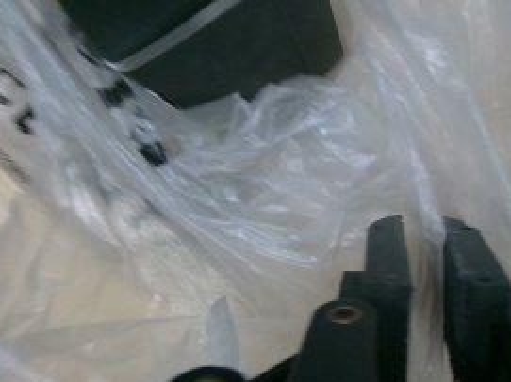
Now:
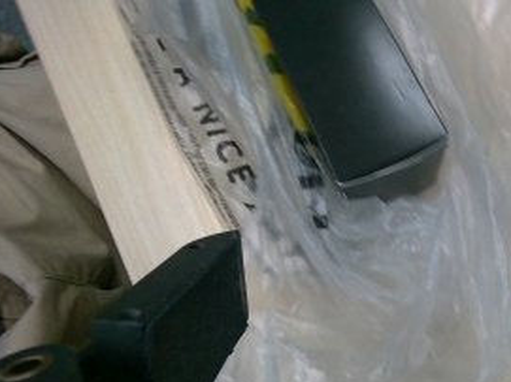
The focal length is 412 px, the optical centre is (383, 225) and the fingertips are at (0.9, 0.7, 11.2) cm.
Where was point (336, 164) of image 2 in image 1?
[97, 34]
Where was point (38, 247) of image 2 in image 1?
out of view
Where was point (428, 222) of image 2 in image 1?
[329, 111]
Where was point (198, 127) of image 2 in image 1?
out of view
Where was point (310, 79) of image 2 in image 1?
out of view
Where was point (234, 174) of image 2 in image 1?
[27, 119]
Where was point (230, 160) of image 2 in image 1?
[14, 99]
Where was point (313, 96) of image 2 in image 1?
out of view
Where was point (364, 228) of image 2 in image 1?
[228, 150]
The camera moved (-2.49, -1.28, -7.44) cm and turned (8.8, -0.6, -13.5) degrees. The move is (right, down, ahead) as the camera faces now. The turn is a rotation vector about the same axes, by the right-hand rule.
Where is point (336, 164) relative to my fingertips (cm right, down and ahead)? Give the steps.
Match in image 1: (97, 34)
Lens distortion: small
Without the rotation = (97, 34) rotated by (-8.8, 0.6, 13.5) degrees = (163, 52)
Shift in x = 163 - 336 = -173 px
Pixels from centre = 163 - 383 = -220 px
Depth = (focal length × move right - pixels from centre × move ahead) / shift = (412 × (-2.49) - (-220) × (-7.44)) / (-173) = (-1025.88 - 1636.8) / (-173) = -2662.68 / (-173) = 15.4 cm
Right of the camera = (x - centre x) × depth / focal length = (336 - 383) × 15.4 / 412 = -1.8 cm
Down from the camera = (y - centre y) × depth / focal length = (164 - 225) × 15.4 / 412 = -2.3 cm
Offset = (right, down, depth) - fingertips = (-1.8, -2.3, 15.4) - (0.9, 0.7, 11.2) = (-2.7, -3.0, 4.2) cm
If I closed now, would that point be between the fingertips? no
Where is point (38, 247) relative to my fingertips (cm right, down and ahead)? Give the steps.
Match in image 1: out of view, so can't triangulate
Depth by eye ≈ 22.1 cm
Right of the camera ≈ -18.8 cm
Down from the camera ≈ 1.2 cm
Offset = (right, down, depth) - fingertips = (-18.8, 1.2, 22.1) - (0.9, 0.7, 11.2) = (-19.7, 0.5, 10.9) cm
If I closed now, would that point be between the fingertips? no
